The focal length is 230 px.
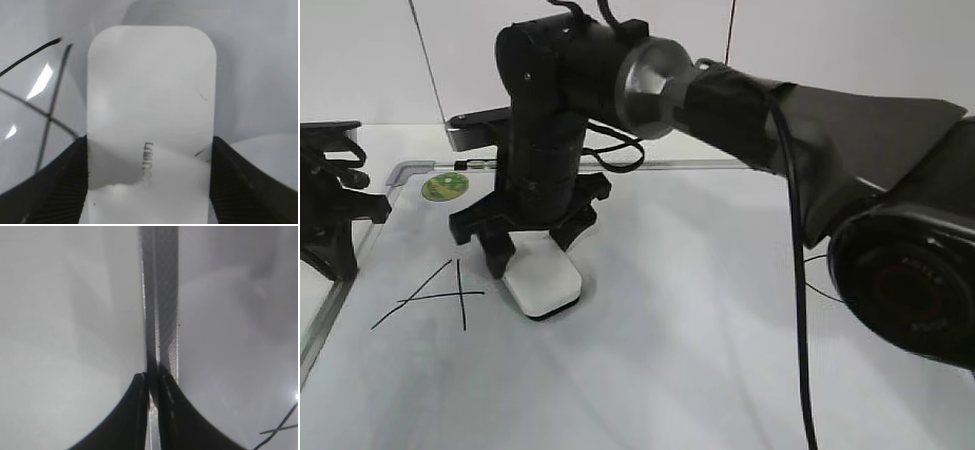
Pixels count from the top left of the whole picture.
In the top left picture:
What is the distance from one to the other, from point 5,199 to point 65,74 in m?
0.083

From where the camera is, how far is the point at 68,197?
0.087 metres

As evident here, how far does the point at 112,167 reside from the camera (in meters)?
0.111

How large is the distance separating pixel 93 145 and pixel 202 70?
2.46 inches

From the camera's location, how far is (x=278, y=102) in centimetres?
12.2

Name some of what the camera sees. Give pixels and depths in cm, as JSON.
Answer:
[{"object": "eraser", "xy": [151, 116], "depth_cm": 10.6}]

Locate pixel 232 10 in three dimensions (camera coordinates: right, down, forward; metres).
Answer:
(0.042, -0.048, 0.118)

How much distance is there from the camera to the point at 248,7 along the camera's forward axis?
116mm

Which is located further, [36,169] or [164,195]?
[36,169]

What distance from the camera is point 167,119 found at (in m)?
0.106

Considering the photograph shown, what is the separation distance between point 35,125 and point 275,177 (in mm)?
146

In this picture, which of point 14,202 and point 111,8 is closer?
point 14,202

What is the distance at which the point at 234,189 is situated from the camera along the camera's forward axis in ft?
0.280

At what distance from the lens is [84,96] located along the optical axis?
0.137 metres

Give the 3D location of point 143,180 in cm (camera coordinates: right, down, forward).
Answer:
(-0.3, 3.7, 11.1)

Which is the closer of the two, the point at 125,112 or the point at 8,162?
the point at 125,112

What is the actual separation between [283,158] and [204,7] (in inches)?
3.62

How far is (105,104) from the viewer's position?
10.7cm
